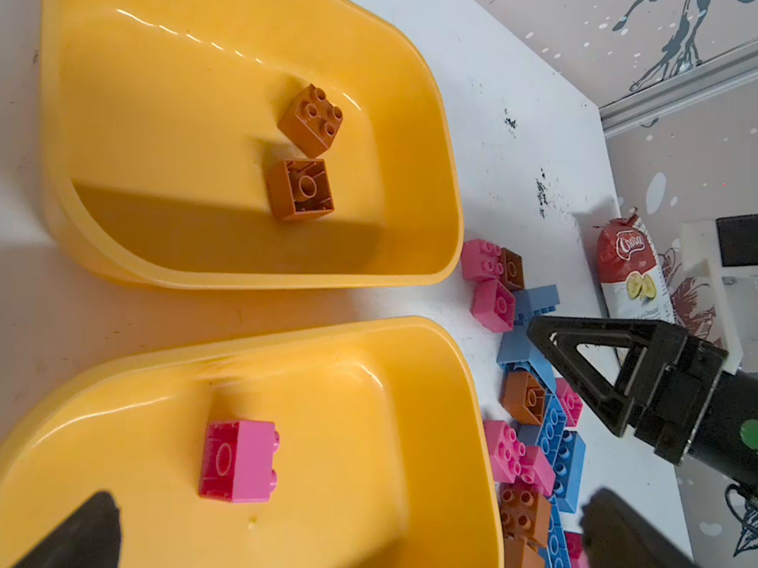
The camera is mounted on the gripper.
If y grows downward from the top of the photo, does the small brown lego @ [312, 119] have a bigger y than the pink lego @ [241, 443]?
No
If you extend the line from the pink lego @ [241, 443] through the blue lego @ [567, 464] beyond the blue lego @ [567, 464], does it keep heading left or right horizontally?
Right
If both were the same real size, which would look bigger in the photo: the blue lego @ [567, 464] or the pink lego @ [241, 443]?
The pink lego
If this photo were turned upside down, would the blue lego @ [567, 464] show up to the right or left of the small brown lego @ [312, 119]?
Left
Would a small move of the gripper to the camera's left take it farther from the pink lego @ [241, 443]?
No
